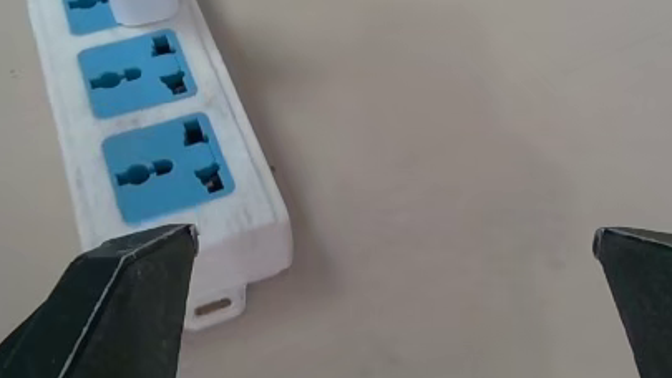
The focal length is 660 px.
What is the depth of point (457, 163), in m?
0.251
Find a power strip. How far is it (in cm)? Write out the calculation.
Location: (156, 133)
Edge pixels: (60, 145), (227, 76)
Size in the image = sqrt((227 - 60)**2 + (145 - 76)**2) = 181 px
True size ~ 5.7 cm
Distance = focal length * true size / size in the image = 660 * 5.7 / 181 = 20.8 cm
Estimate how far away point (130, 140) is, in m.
0.201
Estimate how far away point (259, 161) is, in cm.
20.1
